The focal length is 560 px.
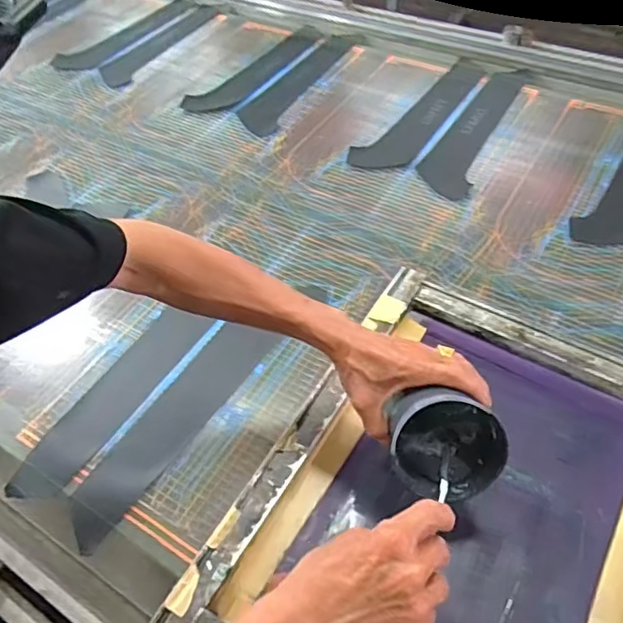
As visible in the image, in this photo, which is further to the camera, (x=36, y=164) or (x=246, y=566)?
(x=36, y=164)

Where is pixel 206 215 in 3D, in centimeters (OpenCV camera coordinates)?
(-17.9, -16.4, 96.4)

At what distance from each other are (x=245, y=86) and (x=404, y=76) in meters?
0.343

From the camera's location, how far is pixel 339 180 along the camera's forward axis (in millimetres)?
998

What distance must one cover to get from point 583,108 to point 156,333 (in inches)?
35.57

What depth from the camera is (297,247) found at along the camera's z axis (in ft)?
2.942

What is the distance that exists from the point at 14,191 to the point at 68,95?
0.332m

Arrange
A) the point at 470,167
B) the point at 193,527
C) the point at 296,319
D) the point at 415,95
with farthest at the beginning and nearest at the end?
the point at 415,95
the point at 470,167
the point at 193,527
the point at 296,319

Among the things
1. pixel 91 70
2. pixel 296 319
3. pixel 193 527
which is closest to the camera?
pixel 296 319

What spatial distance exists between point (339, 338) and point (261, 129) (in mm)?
680

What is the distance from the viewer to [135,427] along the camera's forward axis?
0.710 metres

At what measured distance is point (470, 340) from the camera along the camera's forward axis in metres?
0.769

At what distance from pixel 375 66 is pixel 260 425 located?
2.885 ft

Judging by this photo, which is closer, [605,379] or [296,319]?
[296,319]

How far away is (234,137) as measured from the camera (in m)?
1.092

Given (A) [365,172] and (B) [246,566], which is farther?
(A) [365,172]

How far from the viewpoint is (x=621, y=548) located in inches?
23.04

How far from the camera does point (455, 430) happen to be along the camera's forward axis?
0.572 meters

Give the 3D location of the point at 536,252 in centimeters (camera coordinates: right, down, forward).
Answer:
(34.1, -8.9, 85.8)

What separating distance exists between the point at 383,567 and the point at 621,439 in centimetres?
45.8

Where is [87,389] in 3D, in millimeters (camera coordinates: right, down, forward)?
(-301, 105, 760)

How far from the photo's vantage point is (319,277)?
2.804 feet

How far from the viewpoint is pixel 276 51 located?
4.351ft
